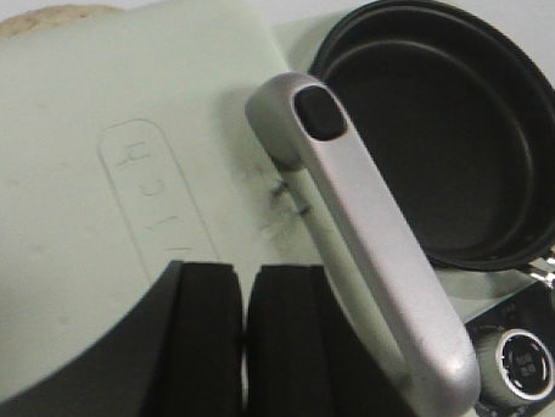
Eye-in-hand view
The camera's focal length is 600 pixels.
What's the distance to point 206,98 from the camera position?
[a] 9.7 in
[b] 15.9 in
[a] 9.7 in
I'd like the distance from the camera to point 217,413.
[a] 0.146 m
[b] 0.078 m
[b] 0.078 m
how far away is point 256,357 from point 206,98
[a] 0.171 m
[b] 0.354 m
[a] 0.171 m
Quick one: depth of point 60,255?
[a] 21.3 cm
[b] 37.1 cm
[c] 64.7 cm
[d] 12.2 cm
[a] 21.3 cm
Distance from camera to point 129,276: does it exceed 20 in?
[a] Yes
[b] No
[b] No
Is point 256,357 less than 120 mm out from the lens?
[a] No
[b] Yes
[b] Yes
